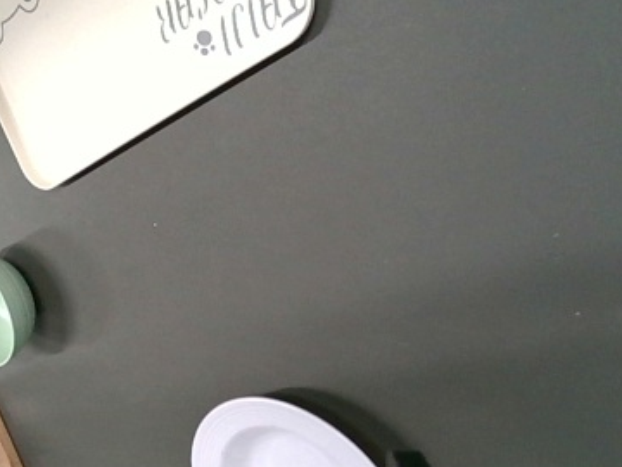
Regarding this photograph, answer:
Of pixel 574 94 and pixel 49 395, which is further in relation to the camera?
pixel 49 395

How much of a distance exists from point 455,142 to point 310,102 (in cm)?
10.9

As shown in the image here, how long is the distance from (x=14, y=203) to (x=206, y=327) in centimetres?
27.2

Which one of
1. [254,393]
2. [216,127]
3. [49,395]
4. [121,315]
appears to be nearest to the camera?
[216,127]

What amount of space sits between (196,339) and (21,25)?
1.130 feet

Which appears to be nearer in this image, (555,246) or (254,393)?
(555,246)

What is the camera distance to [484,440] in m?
0.505

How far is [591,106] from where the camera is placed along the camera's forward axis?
40.7 centimetres

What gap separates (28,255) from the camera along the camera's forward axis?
71.4cm

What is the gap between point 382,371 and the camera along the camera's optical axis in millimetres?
531

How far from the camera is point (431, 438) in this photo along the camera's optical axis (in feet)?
1.728

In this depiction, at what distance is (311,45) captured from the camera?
1.569 feet

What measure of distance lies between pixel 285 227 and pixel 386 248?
0.277 feet

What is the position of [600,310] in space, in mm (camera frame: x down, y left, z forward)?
(48, -178, 439)

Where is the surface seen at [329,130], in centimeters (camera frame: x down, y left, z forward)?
(-7.4, -1.2, 49.1)

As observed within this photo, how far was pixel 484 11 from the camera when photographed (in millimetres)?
418

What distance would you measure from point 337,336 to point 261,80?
0.209 metres

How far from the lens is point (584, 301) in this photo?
0.442m

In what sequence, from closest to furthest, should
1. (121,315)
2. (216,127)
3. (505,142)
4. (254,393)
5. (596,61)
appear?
(596,61) < (505,142) < (216,127) < (254,393) < (121,315)

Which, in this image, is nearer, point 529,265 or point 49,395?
point 529,265

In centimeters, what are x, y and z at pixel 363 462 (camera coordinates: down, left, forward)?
(17.7, -4.0, 52.5)

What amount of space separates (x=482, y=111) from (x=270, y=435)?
0.330 m

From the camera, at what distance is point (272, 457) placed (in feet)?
1.983
